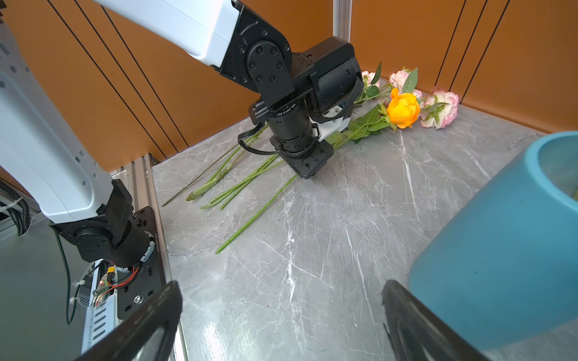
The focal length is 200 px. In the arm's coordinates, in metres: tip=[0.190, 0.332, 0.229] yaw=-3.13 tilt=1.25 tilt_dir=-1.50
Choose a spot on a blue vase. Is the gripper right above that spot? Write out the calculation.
Blue vase: at (500, 250)
Where the gripper would land: (312, 349)
Offset right in the image: about 0.139 m
Offset up in the image: about 0.028 m
Image right, in the arm's axes = (cos(yaw), sin(yaw)) = (cos(-3.13), sin(-3.13)) = (-1.000, -0.012)
Image up, in the arm's axes = (-sin(yaw), cos(yaw)) = (0.012, -1.000)
Move = offset right * image right + offset up * image up = 0.139 * (-1.000, -0.012) + 0.028 * (0.012, -1.000) = (-0.139, -0.030) m
Target = tip + move = (0.190, 0.332) + (-0.139, -0.030) = (0.051, 0.302) m
Distance to move = sqrt((-0.139)^2 + (-0.030)^2) = 0.142 m
Lined up (within 0.02 m)? 0.142 >= 0.02, so no
